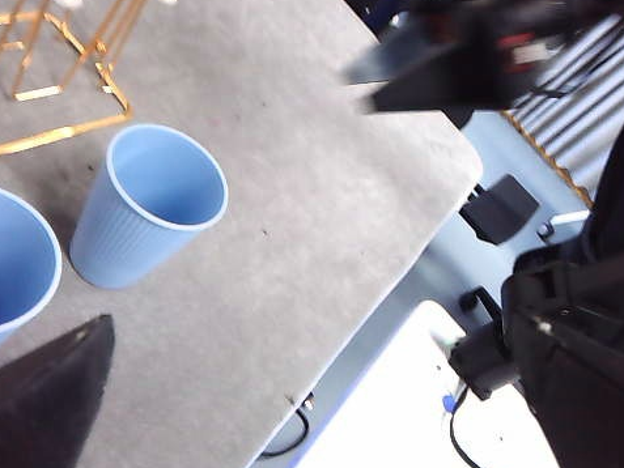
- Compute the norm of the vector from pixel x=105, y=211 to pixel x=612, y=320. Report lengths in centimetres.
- About 42 cm apart.
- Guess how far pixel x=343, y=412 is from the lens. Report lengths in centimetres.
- Maybe 51 cm.
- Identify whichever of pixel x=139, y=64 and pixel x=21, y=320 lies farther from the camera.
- Pixel x=139, y=64 is farther.
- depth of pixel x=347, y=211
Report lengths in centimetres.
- Estimated at 67 cm.
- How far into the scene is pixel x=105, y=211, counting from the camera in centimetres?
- I'd estimate 38 cm.
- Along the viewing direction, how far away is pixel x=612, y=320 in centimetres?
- 51 cm.
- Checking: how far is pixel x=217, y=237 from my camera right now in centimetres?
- About 53 cm from the camera.
